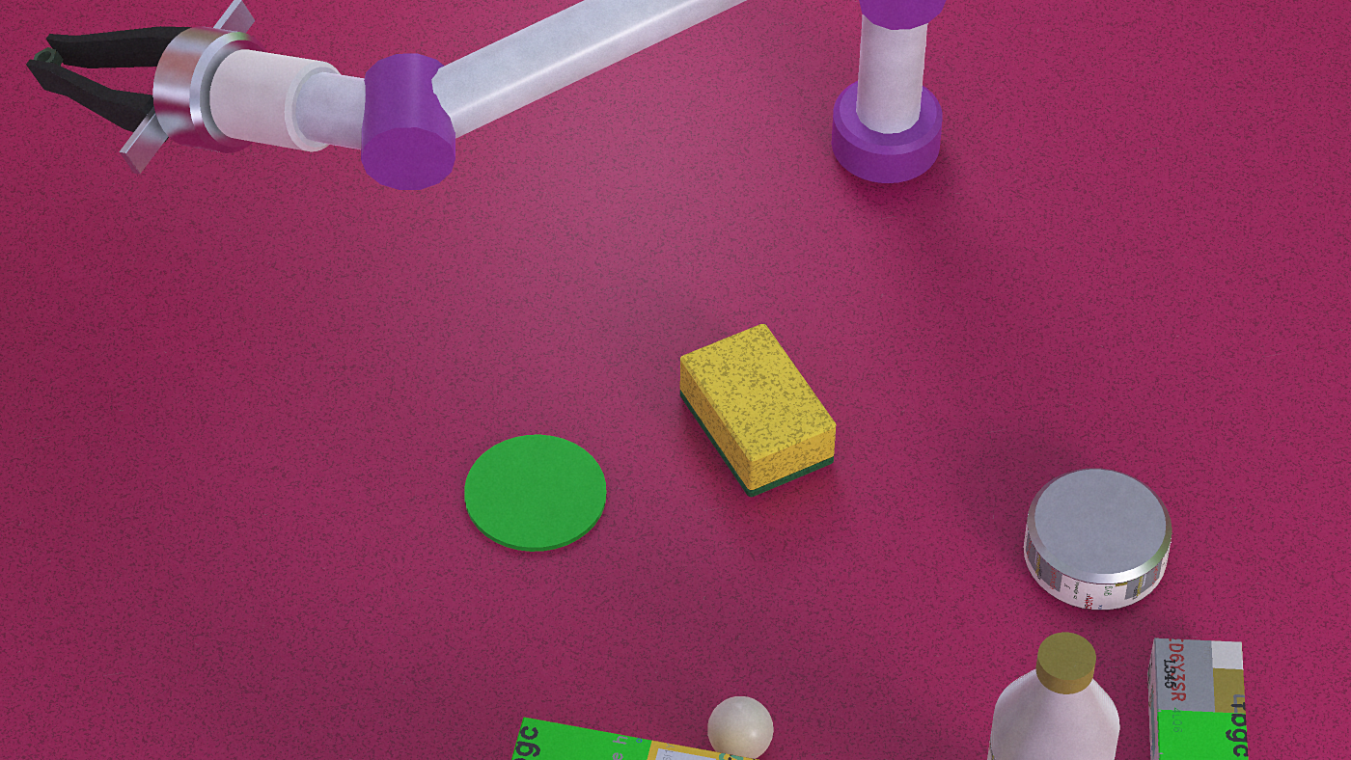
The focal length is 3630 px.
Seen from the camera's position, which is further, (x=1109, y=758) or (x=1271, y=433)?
(x=1271, y=433)

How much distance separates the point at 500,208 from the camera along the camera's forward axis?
233.3 centimetres

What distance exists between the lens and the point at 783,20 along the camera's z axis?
8.008 ft

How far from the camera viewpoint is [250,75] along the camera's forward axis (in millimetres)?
2141

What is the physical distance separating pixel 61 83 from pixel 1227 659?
2.609 ft

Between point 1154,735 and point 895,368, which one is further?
point 895,368

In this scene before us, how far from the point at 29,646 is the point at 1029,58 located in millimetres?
777

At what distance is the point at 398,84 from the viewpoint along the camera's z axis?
2.080 metres

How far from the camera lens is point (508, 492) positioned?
2.184 meters

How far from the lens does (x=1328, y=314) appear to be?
89.82 inches

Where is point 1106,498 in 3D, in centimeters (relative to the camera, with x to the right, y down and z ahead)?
(25.4, 7.0, 214.5)

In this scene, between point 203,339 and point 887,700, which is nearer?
point 887,700

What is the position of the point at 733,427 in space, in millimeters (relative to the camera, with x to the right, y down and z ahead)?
(35, 29, 2173)

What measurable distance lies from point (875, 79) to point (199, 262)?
44.3 centimetres

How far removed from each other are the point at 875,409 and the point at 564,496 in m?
0.203

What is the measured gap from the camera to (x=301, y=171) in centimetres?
235.2

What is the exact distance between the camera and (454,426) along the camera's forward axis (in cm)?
222.0

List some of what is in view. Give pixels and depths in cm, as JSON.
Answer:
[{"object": "can", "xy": [1097, 539], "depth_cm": 212.6}, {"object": "ball", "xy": [740, 727], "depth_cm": 204.2}]
